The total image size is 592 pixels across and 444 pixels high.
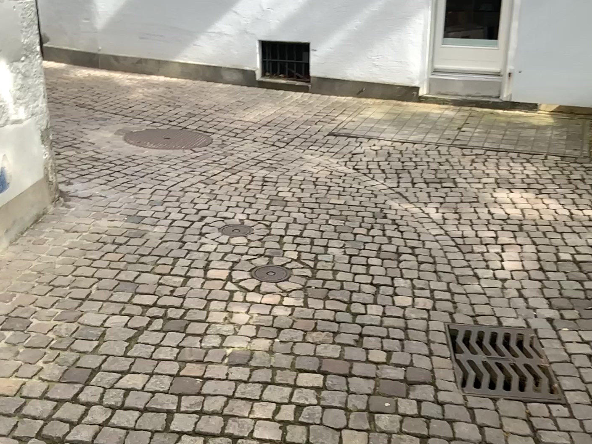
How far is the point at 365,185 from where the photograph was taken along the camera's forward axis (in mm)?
4735

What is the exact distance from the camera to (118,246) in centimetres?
362

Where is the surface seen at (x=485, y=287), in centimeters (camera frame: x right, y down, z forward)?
(94, 32, 330)

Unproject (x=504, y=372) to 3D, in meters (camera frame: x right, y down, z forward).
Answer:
(0.82, 0.59, 2.61)

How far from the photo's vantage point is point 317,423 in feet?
7.41

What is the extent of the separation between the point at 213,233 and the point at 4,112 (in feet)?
3.99

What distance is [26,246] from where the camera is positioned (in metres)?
3.56

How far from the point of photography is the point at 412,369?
2.60 m

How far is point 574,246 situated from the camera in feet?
12.3

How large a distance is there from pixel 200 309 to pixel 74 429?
2.94ft

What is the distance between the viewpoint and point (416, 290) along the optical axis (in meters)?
3.25

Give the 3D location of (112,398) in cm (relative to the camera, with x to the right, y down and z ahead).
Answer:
(-63, 61, 235)

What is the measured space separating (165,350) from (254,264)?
89 centimetres

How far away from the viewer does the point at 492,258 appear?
362cm

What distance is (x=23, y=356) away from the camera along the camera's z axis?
2.58m

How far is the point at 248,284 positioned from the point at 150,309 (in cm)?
50
